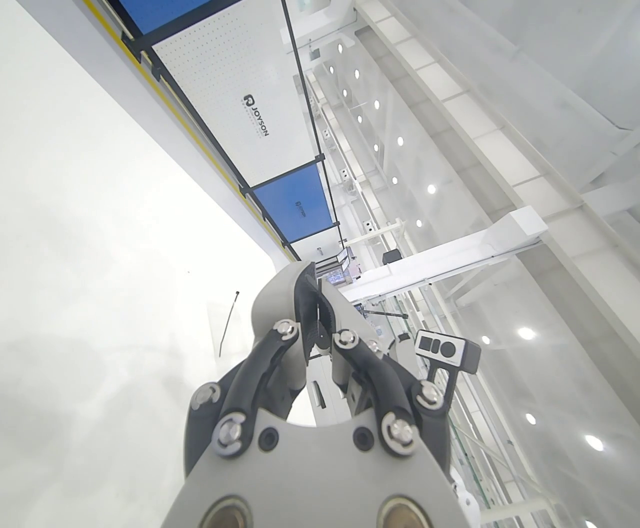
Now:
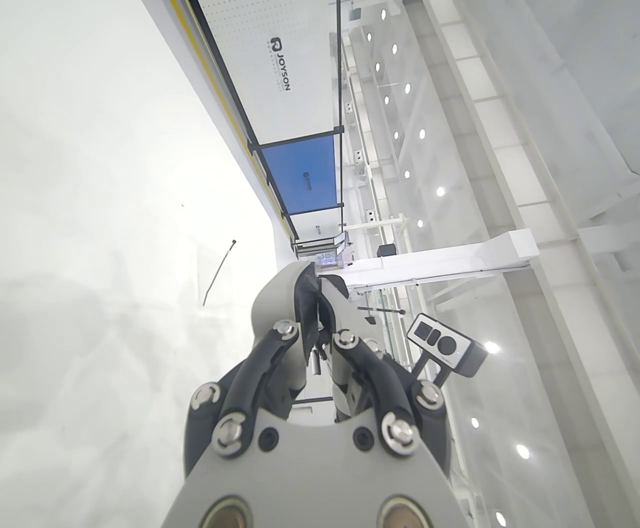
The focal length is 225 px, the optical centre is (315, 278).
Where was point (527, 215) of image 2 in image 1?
[524, 193]
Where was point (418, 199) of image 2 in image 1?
[412, 201]
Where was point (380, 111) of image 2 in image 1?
[356, 130]
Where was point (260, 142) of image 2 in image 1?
[250, 185]
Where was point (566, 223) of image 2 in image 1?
[565, 192]
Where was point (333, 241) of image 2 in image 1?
[336, 259]
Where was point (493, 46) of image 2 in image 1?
[447, 47]
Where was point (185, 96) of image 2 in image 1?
[175, 176]
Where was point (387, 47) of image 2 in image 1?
[350, 74]
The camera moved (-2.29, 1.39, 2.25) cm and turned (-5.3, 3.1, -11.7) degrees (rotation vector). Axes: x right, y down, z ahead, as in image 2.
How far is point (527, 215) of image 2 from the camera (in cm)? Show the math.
Match in image 1: (524, 193)
Lens distortion: small
Without the rotation = (524, 193) rotated by (5.3, -3.1, 11.7) degrees = (523, 216)
Parallax in x = 523 - 527 = -4 px, too small to triangulate
Depth by eye: about 255.6 cm
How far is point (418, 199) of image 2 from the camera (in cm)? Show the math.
Match in image 1: (412, 201)
Lens distortion: small
Without the rotation = (412, 201) rotated by (5.3, -3.1, 11.7) degrees = (416, 200)
Parallax in x = 416 - 418 = -2 px, too small to triangulate
Depth by eye: about 464.6 cm
